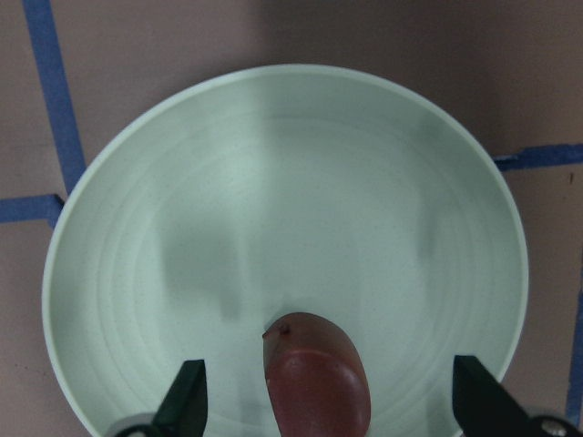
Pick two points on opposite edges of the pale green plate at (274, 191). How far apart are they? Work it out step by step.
Physical size ≈ 18.6 cm
Edge pixels: (49, 251), (525, 251)
Size in pixels = 525 − 49 = 476 px
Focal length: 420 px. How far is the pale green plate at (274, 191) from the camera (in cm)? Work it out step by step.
Distance from the camera = focal length × physical size ÷ size in pixels = 420 × 18.6 ÷ 476 = 16.4 cm
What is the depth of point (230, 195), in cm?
17.9
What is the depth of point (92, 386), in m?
0.176
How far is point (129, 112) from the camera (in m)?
0.170
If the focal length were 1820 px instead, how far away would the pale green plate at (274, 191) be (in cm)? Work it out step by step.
Distance from the camera = focal length × physical size ÷ size in pixels = 1820 × 18.6 ÷ 476 = 71.1 cm
